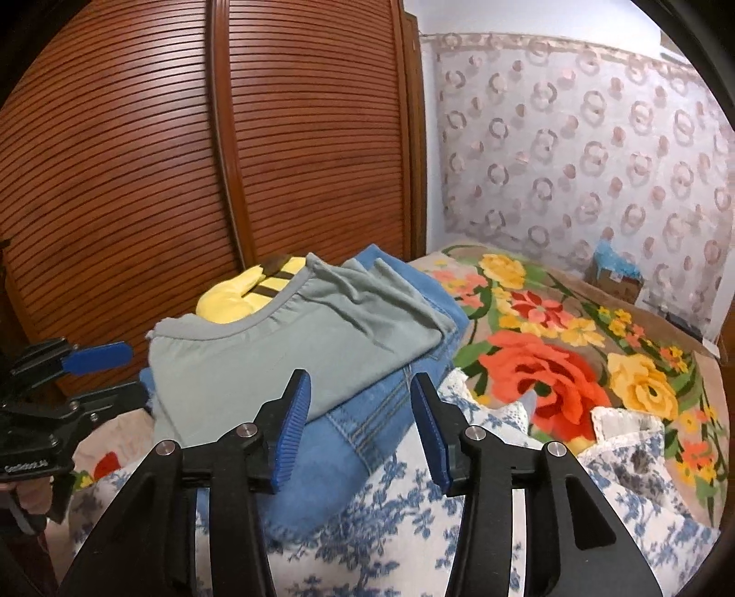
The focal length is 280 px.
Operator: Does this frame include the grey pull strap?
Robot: No
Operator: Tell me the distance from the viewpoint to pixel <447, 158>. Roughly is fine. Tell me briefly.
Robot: 178 cm or so.
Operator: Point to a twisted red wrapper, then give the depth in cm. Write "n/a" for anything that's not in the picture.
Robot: n/a
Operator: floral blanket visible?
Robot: Yes
